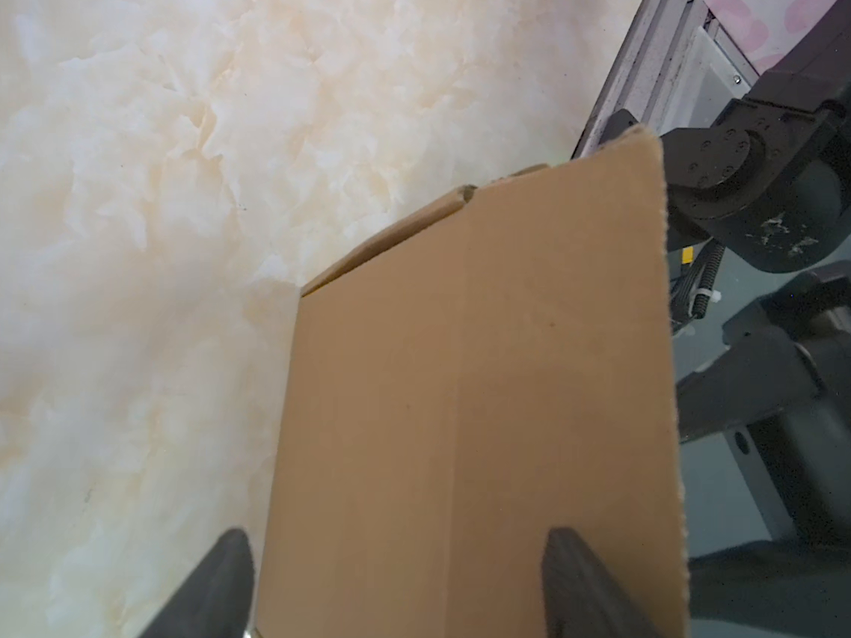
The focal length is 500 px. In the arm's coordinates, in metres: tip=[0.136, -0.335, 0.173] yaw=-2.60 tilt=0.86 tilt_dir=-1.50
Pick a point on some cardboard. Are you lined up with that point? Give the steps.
Cardboard: pixel (477, 425)
Where the gripper would land, going straight down: (235, 475)
Error right in the image: about 0.027 m
Error up in the image: about 0.021 m
Image right, in the arm's axes = (cos(yaw), sin(yaw)) = (cos(-2.60), sin(-2.60)) = (-0.857, -0.516)
Image up, in the arm's axes = (-sin(yaw), cos(yaw)) = (0.516, -0.857)
Move = error right * image right + error up * image up = 0.027 * (-0.857, -0.516) + 0.021 * (0.516, -0.857) = (-0.012, -0.032) m
New position = tip + move = (0.136, -0.335) + (-0.012, -0.032) = (0.124, -0.367) m
Length of the move = sqrt((-0.012)^2 + (-0.032)^2) = 0.034 m
Lined up (within 0.02 m)? 0.034 >= 0.02, so no
